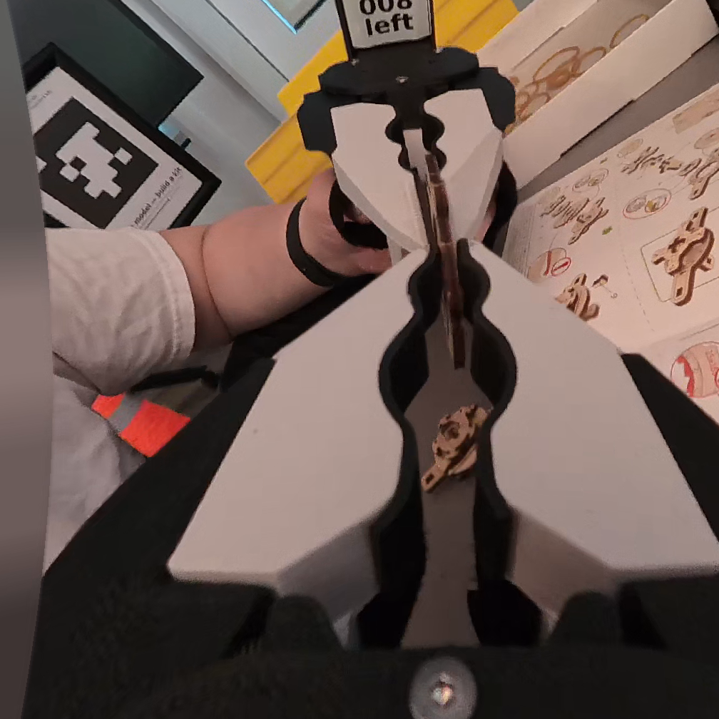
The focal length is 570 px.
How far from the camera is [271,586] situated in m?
0.069

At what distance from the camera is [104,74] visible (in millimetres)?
1417

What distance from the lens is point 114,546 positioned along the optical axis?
7.6 centimetres

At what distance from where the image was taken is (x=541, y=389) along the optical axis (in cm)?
8.6

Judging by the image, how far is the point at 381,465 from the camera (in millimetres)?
79

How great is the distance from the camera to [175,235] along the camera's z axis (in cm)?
50.2

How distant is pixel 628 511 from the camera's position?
6.8 centimetres

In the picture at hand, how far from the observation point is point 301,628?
6.3 cm
